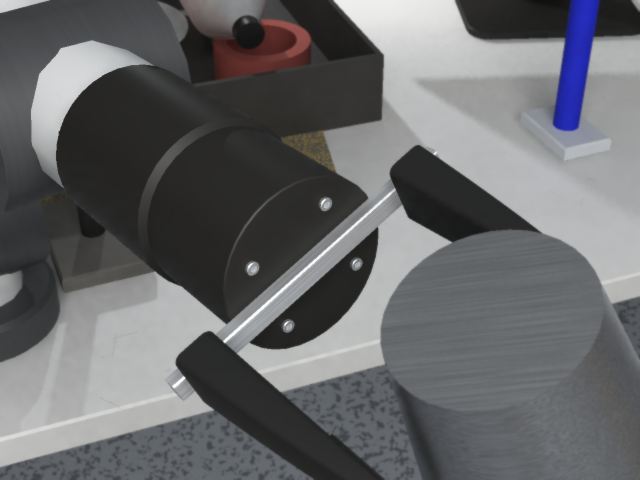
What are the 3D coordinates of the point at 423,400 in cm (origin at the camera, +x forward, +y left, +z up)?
(25.3, -2.5, -3.8)

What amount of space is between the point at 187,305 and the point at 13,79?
0.43 m

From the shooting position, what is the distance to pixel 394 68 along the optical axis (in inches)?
47.63

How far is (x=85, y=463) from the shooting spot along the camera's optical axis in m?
1.65

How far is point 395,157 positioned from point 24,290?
15.66 inches

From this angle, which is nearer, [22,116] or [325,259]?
[325,259]

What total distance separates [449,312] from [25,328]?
0.60 m

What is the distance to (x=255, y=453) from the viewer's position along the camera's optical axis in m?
1.66

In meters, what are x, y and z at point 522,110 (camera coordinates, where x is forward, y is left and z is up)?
(1.131, -0.215, 0.138)

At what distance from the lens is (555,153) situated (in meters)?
1.05

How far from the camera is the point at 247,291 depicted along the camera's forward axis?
0.36 meters

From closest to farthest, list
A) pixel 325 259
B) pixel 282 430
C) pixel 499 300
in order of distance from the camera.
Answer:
pixel 499 300 < pixel 282 430 < pixel 325 259

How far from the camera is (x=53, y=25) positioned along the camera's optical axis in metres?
0.48

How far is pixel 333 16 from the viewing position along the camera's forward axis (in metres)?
1.17

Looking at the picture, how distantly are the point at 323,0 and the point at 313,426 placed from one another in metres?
0.94

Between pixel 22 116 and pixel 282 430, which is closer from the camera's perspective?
pixel 282 430

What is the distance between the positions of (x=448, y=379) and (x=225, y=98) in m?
0.81

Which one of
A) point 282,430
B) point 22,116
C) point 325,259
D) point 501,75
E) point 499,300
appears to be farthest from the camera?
point 501,75

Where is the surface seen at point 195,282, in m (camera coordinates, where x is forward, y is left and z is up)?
(0.373, 0.044, -0.015)

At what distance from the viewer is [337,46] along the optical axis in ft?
3.87

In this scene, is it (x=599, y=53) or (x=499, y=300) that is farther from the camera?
(x=599, y=53)

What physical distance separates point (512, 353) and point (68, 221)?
736 millimetres

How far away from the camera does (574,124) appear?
3.481 ft
